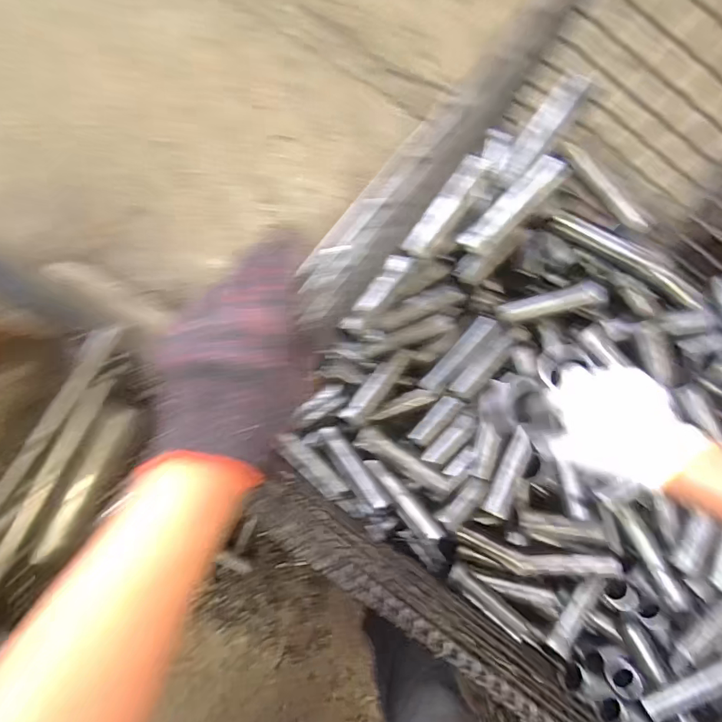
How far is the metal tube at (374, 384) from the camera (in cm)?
94.3
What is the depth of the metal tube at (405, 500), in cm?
91.9
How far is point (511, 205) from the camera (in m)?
0.775
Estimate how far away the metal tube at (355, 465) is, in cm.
92.9
